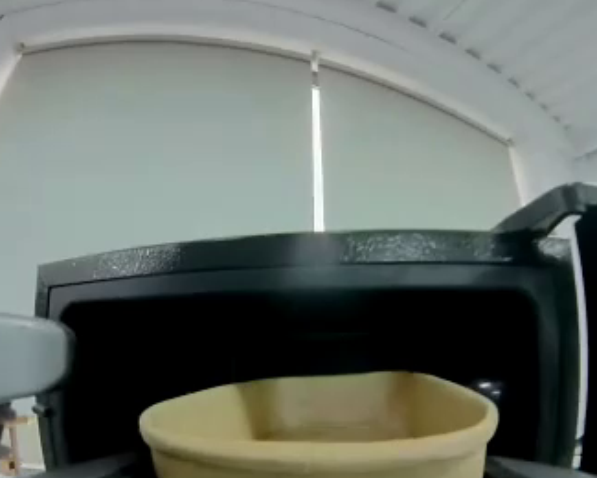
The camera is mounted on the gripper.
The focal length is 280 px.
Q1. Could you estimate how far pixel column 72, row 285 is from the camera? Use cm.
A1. Around 17.3 cm.

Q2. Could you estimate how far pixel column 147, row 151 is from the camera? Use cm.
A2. Around 121.7 cm.

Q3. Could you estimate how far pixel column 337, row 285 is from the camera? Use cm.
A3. Around 15.3 cm.

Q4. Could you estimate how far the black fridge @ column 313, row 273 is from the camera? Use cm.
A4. Around 15.8 cm.

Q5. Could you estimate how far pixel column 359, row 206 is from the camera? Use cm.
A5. Around 142.3 cm.

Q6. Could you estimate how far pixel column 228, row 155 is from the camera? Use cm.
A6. Around 131.3 cm.

